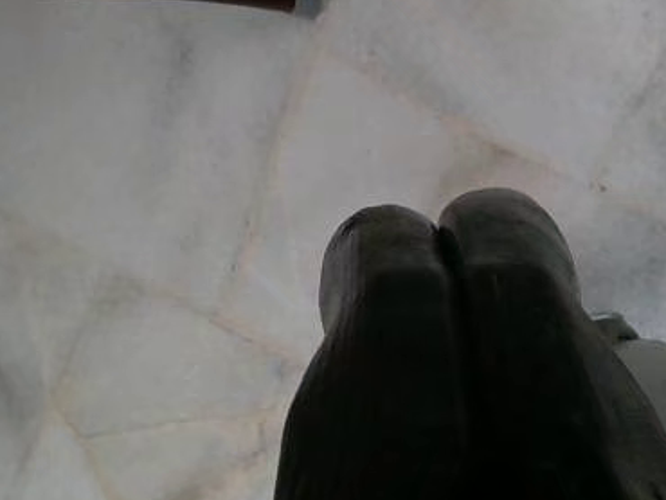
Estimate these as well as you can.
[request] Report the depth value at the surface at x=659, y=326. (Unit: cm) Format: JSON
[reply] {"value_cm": 59.1}
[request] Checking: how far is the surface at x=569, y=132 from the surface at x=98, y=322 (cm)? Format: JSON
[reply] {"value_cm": 44.6}
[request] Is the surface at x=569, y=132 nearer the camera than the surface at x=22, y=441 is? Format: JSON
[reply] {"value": true}
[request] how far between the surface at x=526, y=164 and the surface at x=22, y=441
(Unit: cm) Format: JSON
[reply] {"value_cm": 52.1}
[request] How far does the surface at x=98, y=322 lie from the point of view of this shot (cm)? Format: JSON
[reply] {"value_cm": 67.5}
